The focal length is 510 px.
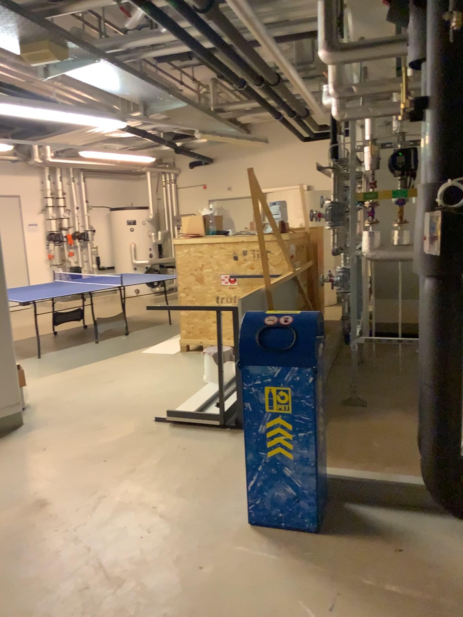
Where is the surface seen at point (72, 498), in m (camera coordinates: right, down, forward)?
(-0.90, 1.12, 2.90)

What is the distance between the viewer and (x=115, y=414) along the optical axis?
418 cm

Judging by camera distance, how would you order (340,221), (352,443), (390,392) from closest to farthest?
(352,443)
(340,221)
(390,392)

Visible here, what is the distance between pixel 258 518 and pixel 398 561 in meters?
0.69

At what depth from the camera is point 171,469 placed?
3.21m

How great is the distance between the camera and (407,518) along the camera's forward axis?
8.44 ft

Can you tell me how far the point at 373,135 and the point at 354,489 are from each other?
2363 millimetres

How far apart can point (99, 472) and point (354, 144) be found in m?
2.87

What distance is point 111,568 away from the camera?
7.59 ft

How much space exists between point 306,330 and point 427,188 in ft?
2.77

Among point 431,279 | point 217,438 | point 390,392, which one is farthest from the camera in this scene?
point 390,392

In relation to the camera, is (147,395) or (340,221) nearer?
(340,221)

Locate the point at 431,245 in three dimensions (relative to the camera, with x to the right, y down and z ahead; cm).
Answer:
(73, -20, 186)

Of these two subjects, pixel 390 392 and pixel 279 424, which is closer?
pixel 279 424

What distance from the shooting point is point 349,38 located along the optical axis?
10.8ft

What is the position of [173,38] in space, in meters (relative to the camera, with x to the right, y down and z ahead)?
(-0.46, -2.13, 4.12)

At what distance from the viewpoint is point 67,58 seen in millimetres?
3977

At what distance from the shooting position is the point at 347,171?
153 inches

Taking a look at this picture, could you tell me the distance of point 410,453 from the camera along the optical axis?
3232 mm

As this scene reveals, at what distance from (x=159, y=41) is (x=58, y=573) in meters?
3.86

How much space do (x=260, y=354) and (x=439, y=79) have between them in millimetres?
1370

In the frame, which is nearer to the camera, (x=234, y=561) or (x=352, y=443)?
(x=234, y=561)

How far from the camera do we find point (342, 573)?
2223 millimetres
